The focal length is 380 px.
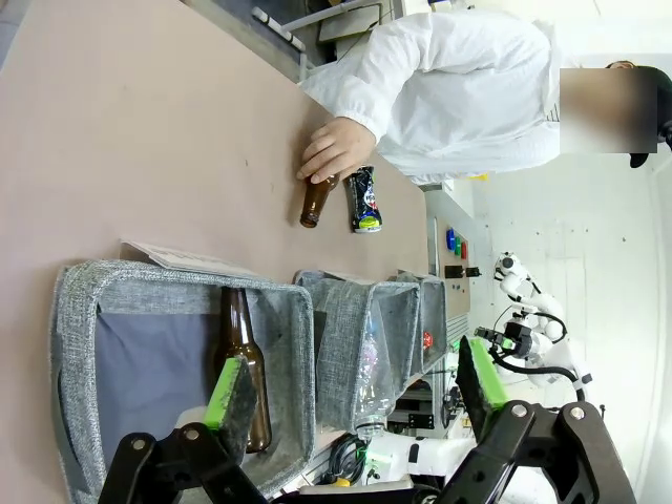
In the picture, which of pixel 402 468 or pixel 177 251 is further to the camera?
pixel 402 468

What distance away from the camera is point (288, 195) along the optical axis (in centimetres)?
54.8

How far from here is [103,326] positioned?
27.8cm

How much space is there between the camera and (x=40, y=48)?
0.217m

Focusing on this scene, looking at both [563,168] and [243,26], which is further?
[563,168]

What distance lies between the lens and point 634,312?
2749mm

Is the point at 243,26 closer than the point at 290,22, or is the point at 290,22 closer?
the point at 243,26

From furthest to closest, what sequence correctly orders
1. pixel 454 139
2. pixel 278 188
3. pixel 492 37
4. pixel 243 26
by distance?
pixel 243 26, pixel 454 139, pixel 492 37, pixel 278 188

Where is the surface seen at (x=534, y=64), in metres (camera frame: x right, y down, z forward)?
(0.425, -0.418, 0.674)

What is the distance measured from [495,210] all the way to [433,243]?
75.13 inches

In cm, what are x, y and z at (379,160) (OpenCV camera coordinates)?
(9.9, -23.5, 89.2)

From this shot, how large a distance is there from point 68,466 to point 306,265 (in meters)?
0.433

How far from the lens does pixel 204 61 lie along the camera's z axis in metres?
0.399

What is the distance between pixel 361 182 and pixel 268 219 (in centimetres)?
25.4

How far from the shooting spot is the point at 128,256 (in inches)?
12.35

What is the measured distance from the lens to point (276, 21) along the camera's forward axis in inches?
71.50

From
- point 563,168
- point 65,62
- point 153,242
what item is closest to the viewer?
point 65,62

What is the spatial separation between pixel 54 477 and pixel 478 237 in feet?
12.432

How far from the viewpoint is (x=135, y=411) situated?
0.298 metres

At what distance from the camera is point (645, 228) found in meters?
2.752

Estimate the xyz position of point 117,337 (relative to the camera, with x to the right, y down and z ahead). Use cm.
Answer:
(-19.4, 7.0, 29.0)

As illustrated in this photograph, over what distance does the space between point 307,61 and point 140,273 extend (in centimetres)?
217.4

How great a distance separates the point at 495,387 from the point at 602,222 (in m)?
3.821
